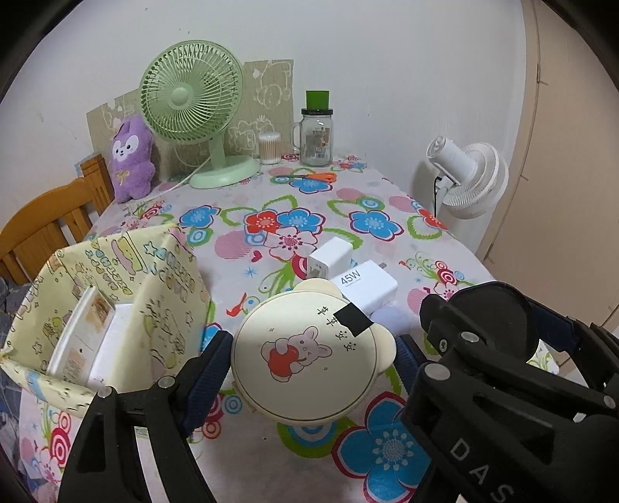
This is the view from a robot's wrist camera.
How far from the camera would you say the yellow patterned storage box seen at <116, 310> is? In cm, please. 20.7
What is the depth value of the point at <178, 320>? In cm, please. 15.5
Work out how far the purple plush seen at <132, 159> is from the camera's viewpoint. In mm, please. 400
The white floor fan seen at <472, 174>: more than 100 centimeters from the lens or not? nope
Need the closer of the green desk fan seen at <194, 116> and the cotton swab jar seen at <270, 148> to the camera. green desk fan
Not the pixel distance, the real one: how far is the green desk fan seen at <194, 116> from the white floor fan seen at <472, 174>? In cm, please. 75.5
